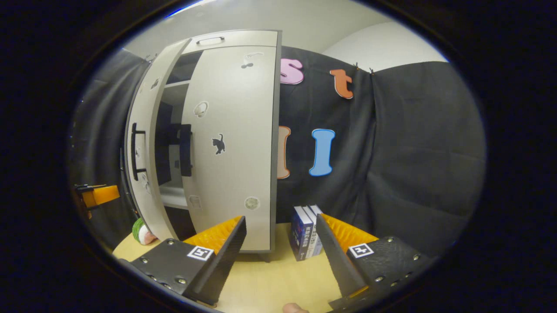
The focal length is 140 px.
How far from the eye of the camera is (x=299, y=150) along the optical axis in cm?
79.0

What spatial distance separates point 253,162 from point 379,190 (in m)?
0.880

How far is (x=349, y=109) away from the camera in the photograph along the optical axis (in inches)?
30.39

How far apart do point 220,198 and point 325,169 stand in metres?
0.664

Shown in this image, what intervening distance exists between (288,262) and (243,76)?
897 millimetres

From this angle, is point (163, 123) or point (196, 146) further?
point (163, 123)

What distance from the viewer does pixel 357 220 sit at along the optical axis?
91.3 cm

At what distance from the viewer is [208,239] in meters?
0.087

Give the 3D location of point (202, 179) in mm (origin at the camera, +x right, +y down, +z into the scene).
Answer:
(-222, 65, 352)

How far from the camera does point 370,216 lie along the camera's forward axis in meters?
0.807

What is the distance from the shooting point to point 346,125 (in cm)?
79.2

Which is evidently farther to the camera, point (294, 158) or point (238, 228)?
point (294, 158)

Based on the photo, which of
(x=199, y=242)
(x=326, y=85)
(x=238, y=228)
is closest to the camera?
(x=199, y=242)

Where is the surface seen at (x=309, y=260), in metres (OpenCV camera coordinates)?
(0.159, 0.590, 0.527)

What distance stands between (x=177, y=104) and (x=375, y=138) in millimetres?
1229

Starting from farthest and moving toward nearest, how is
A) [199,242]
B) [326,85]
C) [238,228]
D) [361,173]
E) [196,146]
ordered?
[361,173], [326,85], [196,146], [238,228], [199,242]

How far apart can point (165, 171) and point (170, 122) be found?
285 mm

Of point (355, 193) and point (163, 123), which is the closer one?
point (163, 123)

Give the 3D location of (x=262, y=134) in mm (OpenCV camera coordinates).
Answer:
(-44, -78, 365)

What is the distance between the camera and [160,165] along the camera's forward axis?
48.6cm

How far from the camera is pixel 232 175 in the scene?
367mm

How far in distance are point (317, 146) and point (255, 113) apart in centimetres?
53.5

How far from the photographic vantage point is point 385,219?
66.0 centimetres
